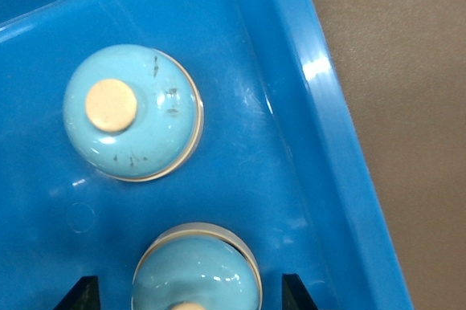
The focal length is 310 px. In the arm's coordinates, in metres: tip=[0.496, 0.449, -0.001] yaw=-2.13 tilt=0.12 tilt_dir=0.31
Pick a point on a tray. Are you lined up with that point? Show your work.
Tray: at (337, 134)
Where the gripper would land: (190, 280)
Gap right in the image: about 0.067 m
Gap up in the image: about 0.074 m
Image right, in the arm's axes = (cos(yaw), sin(yaw)) = (cos(-2.13), sin(-2.13)) = (-0.531, -0.848)
Image up, in the arm's axes = (-sin(yaw), cos(yaw)) = (0.848, -0.531)
Move = gap right * image right + gap up * image up = 0.067 * (-0.531, -0.848) + 0.074 * (0.848, -0.531) = (0.027, -0.096) m
Target = tip + move = (0.496, 0.449) + (0.027, -0.096) = (0.523, 0.353) m
Length of the move = sqrt(0.027^2 + (-0.096)^2) = 0.100 m
Lined up (within 0.02 m)? 0.100 >= 0.02, so no
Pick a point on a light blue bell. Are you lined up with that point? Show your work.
Light blue bell: at (194, 295)
Where the gripper would land: (190, 280)
Gap right in the image: about 0.008 m
Gap up in the image: about 0.008 m (measured in the arm's xy plane; from this camera angle, the point appears below the landing spot)
Image right, in the arm's axes = (cos(yaw), sin(yaw)) = (cos(-2.13), sin(-2.13)) = (-0.531, -0.848)
Image up, in the arm's axes = (-sin(yaw), cos(yaw)) = (0.848, -0.531)
Move = gap right * image right + gap up * image up = 0.008 * (-0.531, -0.848) + 0.008 * (0.848, -0.531) = (0.003, -0.011) m
Target = tip + move = (0.496, 0.449) + (0.003, -0.011) = (0.499, 0.438) m
Length of the move = sqrt(0.003^2 + (-0.011)^2) = 0.011 m
Lined up (within 0.02 m)? 0.011 < 0.02, so yes
